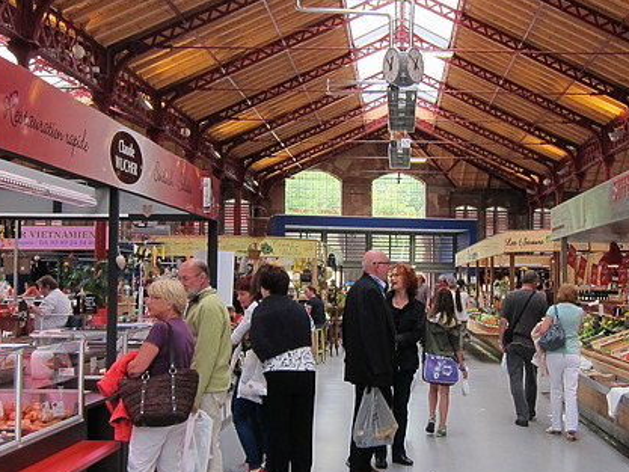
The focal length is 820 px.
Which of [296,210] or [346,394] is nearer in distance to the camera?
[346,394]

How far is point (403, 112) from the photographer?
15.6 meters

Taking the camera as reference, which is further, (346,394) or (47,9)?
(47,9)

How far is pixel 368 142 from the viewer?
1280 inches

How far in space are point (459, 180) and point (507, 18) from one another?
17.7 meters

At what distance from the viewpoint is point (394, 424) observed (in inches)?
222

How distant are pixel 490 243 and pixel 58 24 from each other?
32.5 ft

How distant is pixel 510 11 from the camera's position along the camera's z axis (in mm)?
17761

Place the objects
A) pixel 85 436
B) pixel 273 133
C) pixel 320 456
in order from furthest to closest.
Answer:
pixel 273 133, pixel 320 456, pixel 85 436

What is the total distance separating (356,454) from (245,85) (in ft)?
59.3

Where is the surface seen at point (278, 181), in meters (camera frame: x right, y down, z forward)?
(-1.51, -2.36, 36.14)

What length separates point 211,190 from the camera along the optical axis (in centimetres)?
847

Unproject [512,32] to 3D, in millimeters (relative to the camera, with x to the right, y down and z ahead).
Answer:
(4641, -4792, 18962)

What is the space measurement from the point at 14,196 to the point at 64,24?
943 centimetres

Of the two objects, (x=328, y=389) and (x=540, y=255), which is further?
(x=540, y=255)

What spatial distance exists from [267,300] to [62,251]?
16.2m

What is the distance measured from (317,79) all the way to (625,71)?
8.97 meters

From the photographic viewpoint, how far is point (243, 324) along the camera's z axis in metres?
5.93

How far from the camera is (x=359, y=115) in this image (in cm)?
2990

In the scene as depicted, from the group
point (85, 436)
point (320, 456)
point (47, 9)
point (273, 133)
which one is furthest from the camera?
point (273, 133)

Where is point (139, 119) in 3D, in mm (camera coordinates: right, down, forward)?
(-3997, -2691, 19725)

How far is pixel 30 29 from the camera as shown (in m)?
13.5

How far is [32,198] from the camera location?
671 centimetres
